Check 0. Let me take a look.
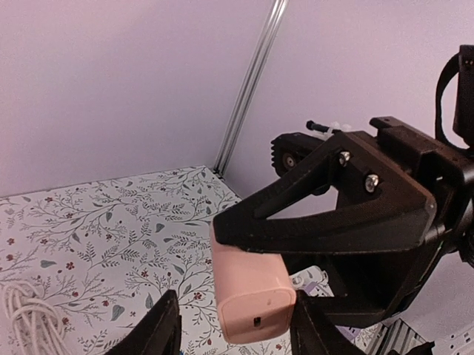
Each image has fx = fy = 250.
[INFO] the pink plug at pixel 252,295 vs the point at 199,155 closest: the pink plug at pixel 252,295
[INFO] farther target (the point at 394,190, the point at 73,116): the point at 73,116
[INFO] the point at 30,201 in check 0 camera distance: 441 millimeters
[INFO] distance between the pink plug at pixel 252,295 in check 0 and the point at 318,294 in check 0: 488 millimeters
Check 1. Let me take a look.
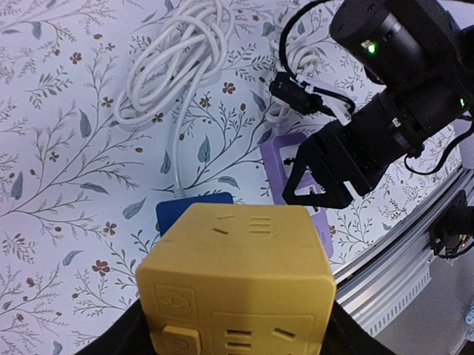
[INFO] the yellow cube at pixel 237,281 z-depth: 62 millimeters
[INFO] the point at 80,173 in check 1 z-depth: 240 millimeters
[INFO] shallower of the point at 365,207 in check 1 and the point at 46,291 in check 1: the point at 46,291 in check 1
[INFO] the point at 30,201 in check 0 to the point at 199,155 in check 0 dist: 511 millimeters
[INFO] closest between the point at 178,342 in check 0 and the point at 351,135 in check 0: the point at 178,342 in check 0
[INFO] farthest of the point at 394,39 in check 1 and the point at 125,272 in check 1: the point at 125,272 in check 1
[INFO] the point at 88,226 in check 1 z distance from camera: 237 millimeters
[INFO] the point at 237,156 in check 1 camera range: 292 millimeters
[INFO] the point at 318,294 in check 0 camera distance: 475 millimeters
